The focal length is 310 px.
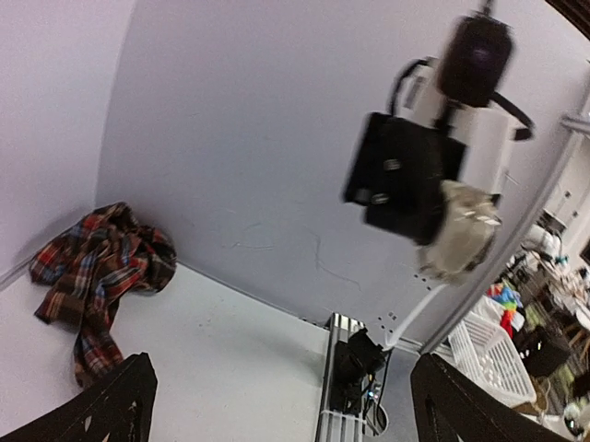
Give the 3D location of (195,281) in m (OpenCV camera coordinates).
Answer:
(-0.228, 0.164, 0.750)

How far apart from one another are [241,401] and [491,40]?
24.45 inches

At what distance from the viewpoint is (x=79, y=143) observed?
64.0cm

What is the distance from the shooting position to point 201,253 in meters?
0.80

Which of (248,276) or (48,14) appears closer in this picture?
(48,14)

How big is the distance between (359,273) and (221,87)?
53.5 centimetres

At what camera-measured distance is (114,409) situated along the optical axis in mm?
65

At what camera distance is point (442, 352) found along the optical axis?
32.20 inches

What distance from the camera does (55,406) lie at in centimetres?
34.5

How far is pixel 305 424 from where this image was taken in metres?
0.51

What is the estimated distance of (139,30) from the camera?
1.951ft

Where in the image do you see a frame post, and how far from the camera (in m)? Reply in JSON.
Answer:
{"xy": [505, 251], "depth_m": 0.626}

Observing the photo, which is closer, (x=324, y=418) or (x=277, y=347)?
(x=324, y=418)

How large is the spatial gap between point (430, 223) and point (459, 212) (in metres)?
0.01

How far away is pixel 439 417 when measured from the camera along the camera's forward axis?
76 millimetres

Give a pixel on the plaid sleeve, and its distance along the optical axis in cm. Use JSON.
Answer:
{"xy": [95, 267], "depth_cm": 53.5}

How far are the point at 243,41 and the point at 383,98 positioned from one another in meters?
0.31

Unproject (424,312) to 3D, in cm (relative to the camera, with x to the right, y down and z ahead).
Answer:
(36.3, 25.7, 75.0)

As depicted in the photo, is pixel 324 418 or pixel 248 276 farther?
pixel 248 276
